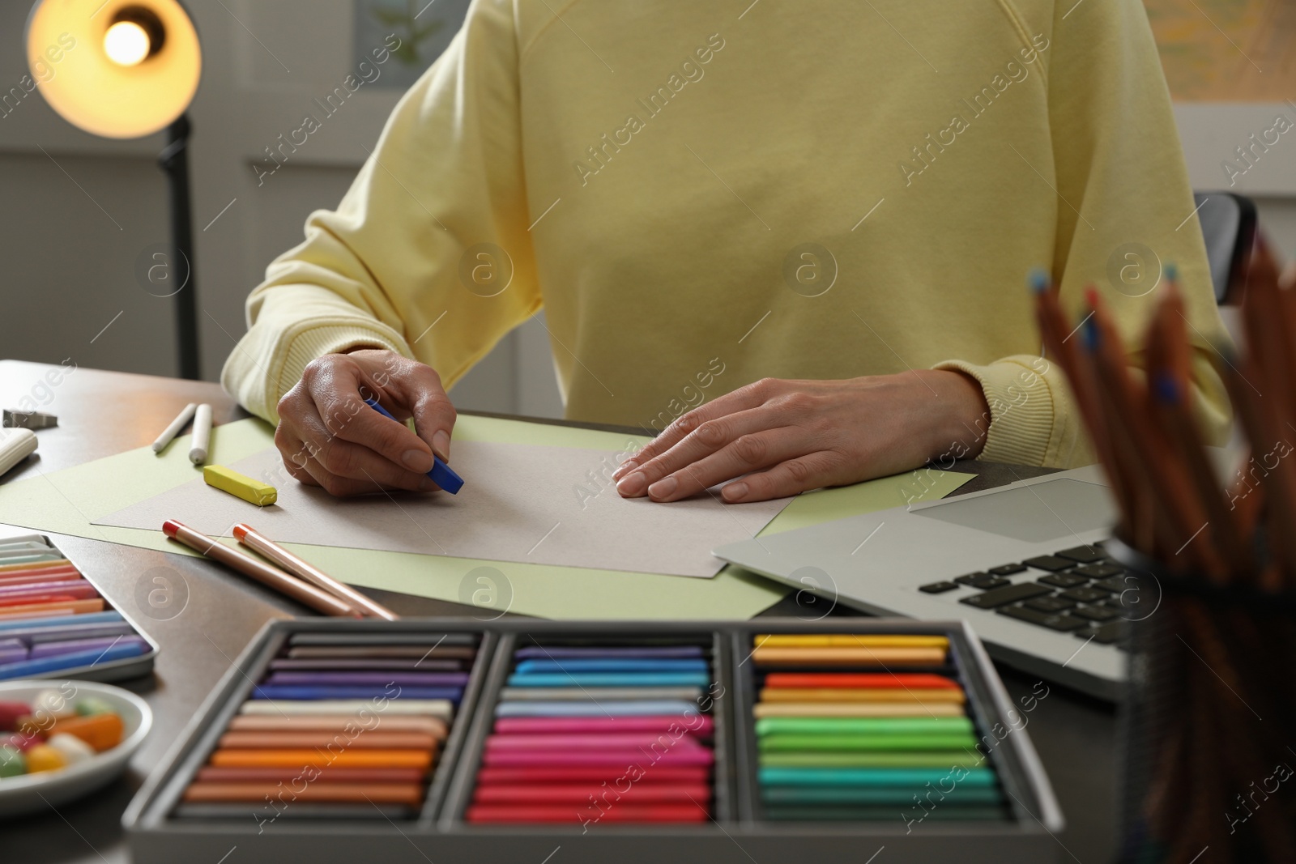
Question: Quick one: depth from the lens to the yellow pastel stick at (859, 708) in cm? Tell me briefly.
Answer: Roughly 46 centimetres.

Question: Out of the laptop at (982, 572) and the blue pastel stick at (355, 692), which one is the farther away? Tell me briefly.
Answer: Looks like the laptop.

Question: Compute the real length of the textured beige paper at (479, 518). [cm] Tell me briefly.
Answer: close to 31 centimetres

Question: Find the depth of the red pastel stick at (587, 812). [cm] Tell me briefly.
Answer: The red pastel stick at (587, 812) sits about 42 centimetres away.

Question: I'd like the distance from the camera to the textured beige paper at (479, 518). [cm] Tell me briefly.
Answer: Around 72 centimetres.

